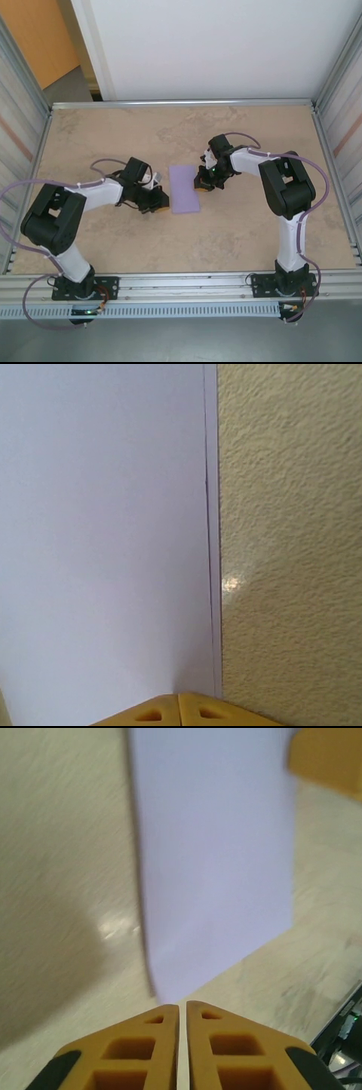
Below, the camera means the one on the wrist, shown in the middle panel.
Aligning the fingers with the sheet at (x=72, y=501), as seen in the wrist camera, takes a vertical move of 45 mm up.
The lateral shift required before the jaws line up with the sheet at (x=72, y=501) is 24 mm to the left.
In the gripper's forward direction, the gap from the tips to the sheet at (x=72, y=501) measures 13 mm.
